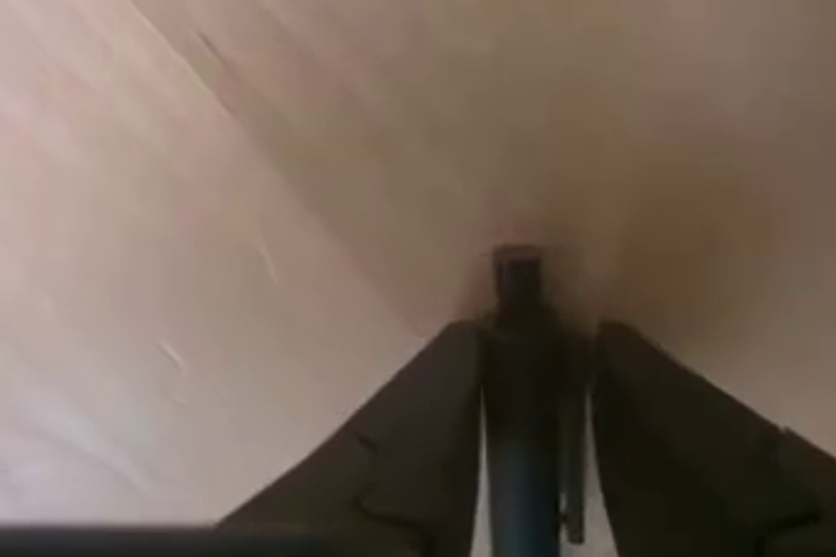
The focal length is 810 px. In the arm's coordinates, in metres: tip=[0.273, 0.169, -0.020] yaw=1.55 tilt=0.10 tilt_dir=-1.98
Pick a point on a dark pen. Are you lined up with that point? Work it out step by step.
Dark pen: at (521, 430)
Where the gripper would land: (541, 361)
Gap right in the picture ≈ -0.002 m
Gap up in the picture ≈ 0.000 m
Picture right, in the arm's axes = (cos(yaw), sin(yaw)) = (cos(1.55), sin(1.55)) = (0.021, 1.000)
Picture up, in the arm's axes = (-sin(yaw), cos(yaw)) = (-1.000, 0.021)
Move = gap right × picture right + gap up × picture up = -0.002 × (0.021, 1.000) + 0.000 × (-1.000, 0.021) = (0.000, -0.002) m
Target = tip + move = (0.273, 0.169) + (0.000, -0.002) = (0.273, 0.167) m
Distance to move = √(0.000² + (-0.002)²) = 0.002 m
Lined up (within 0.02 m)? 0.002 < 0.02, so yes
